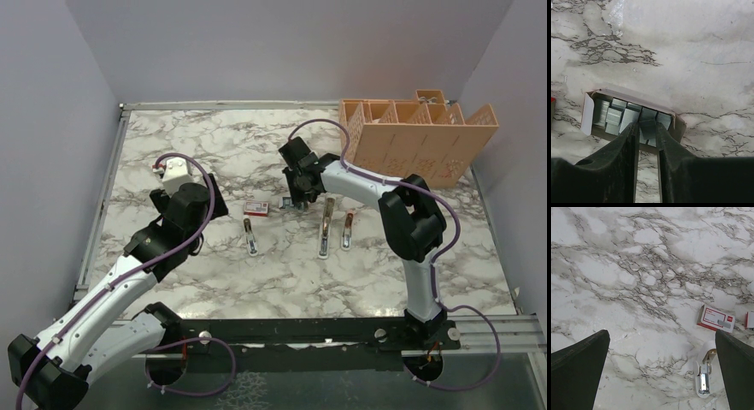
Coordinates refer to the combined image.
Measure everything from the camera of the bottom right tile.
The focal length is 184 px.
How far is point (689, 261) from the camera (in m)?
0.39
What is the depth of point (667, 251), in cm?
38.4
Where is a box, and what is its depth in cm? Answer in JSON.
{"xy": [716, 319], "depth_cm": 35.2}
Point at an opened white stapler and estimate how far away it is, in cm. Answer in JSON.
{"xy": [705, 376], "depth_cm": 31.7}
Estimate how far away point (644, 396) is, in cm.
31.0
